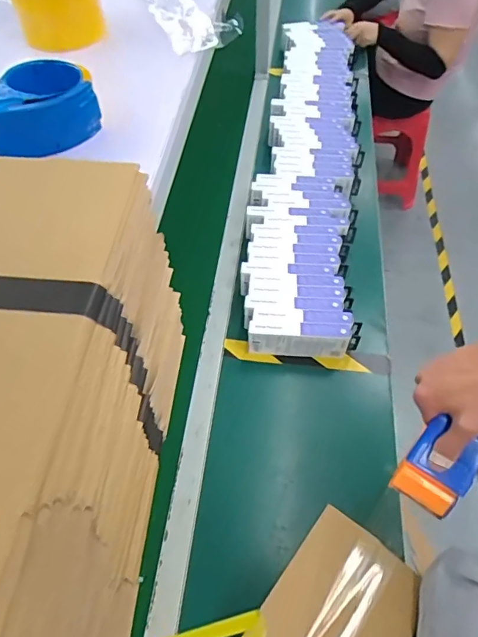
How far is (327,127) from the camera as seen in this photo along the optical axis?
1.16 m

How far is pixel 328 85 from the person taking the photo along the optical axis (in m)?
1.27

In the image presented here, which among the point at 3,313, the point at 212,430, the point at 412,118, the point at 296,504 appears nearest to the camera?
the point at 3,313

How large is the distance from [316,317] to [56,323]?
2.289ft

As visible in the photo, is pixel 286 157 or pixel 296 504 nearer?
pixel 296 504

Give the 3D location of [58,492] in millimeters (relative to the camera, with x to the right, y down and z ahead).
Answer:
(-55, 53, 143)

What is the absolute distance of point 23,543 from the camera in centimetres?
12.1

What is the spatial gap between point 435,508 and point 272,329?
0.39 meters

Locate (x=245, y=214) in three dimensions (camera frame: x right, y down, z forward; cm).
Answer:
(1.5, -22.6, 100.3)

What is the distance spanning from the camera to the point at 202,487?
73.8 centimetres

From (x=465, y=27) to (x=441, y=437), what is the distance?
4.788 feet

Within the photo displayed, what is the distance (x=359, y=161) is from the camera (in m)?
1.11

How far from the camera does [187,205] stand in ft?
5.25

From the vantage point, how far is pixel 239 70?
142.6 cm

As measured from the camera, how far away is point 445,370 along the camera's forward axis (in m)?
0.46

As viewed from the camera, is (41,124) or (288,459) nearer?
(41,124)

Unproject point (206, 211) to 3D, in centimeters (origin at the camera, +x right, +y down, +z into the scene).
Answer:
(-11.2, -37.7, 162.4)

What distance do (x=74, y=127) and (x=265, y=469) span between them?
0.56 metres

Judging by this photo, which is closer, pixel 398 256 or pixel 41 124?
pixel 41 124

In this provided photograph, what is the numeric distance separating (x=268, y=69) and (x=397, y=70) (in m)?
0.50

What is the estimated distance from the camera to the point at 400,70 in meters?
1.62

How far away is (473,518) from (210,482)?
1.12 m

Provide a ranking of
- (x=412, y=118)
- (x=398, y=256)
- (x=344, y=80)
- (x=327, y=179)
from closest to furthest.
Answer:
(x=327, y=179) < (x=344, y=80) < (x=412, y=118) < (x=398, y=256)
